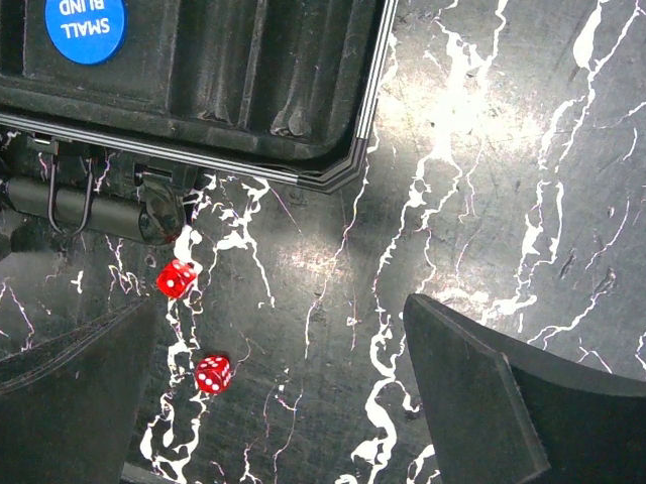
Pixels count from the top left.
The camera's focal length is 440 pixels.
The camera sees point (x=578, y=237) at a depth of 9.6 inches.
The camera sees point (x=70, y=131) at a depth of 8.1 inches.
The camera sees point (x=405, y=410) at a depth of 10.9 inches.
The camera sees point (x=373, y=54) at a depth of 7.4 inches.
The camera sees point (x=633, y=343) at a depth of 10.0 inches.
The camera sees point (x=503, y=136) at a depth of 9.3 inches.
